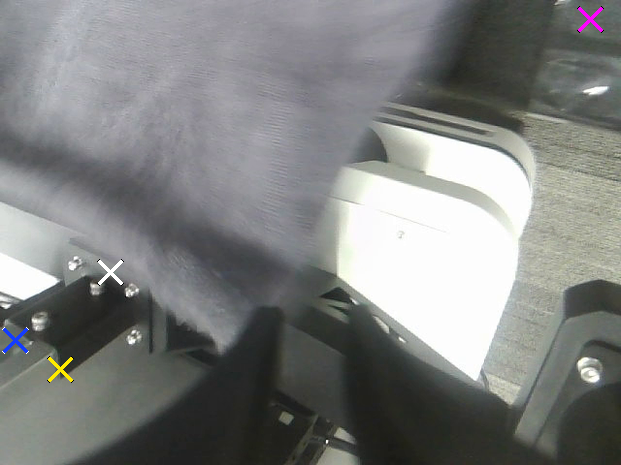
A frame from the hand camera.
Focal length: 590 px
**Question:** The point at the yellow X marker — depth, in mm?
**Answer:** 289

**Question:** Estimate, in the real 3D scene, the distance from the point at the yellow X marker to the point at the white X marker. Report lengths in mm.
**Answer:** 55

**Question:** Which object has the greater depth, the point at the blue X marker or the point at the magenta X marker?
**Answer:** point at the blue X marker

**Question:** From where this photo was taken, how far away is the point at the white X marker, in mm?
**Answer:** 318

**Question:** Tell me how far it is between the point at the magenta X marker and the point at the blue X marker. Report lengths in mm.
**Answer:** 271

